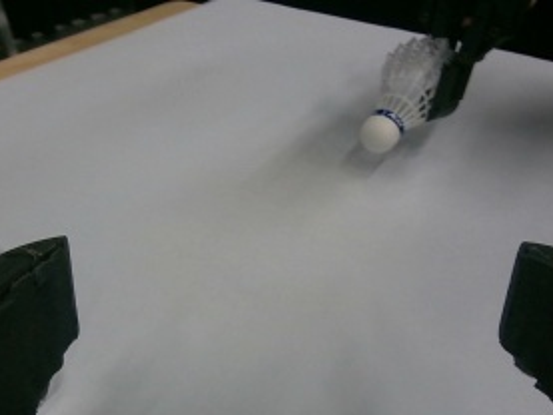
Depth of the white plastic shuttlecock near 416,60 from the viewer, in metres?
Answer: roughly 0.293 metres
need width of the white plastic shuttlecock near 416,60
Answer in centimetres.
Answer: roughly 3.6 centimetres
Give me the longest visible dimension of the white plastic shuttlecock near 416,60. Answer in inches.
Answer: roughly 3.4 inches
